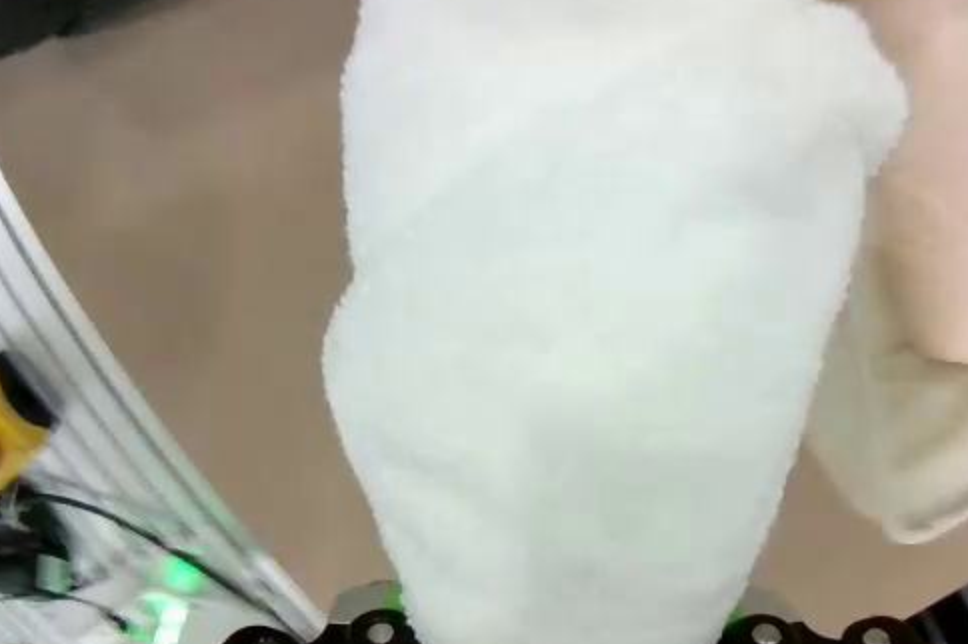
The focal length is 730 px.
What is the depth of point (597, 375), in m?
0.079
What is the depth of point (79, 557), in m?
0.545
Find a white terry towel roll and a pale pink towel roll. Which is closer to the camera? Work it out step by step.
White terry towel roll: at (603, 335), depth ≈ 7.8 cm
Pale pink towel roll: at (943, 175), depth ≈ 29.6 cm
Compare the depths: 7.8 < 29.6
Closer: white terry towel roll
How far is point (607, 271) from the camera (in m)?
0.076
